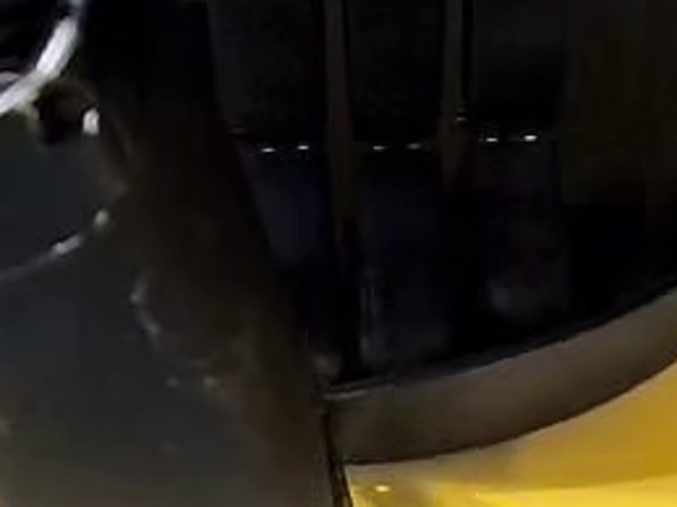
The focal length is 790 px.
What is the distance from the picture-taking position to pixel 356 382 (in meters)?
0.120

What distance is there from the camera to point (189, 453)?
0.214 ft

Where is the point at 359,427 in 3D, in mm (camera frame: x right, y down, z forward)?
(3, 27, 120)

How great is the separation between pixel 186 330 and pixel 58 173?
1.6 cm

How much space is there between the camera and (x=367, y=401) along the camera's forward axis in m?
0.118

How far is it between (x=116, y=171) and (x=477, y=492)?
0.107 metres

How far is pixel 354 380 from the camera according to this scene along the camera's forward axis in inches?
5.05

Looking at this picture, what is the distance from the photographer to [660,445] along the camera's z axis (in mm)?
142

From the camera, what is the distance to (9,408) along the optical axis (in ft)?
0.195

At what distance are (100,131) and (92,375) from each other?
1.9 cm

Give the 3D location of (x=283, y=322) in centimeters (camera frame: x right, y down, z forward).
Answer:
(-0.5, 0.6, 7.1)

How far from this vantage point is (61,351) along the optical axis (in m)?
0.058

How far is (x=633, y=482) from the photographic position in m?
0.137

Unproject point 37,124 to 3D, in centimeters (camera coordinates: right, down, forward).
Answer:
(-2.0, -0.8, 5.1)

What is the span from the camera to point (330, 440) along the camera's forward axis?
0.081 metres
